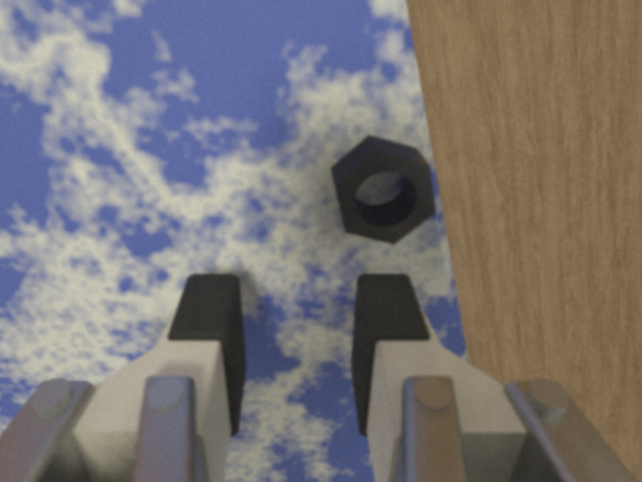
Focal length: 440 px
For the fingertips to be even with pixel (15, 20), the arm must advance 0.008 m.
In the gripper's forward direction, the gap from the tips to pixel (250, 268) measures 0.007 m.
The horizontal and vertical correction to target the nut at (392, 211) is 0.017 m right and 0.024 m up.
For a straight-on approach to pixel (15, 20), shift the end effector 0.046 m left and 0.056 m up.
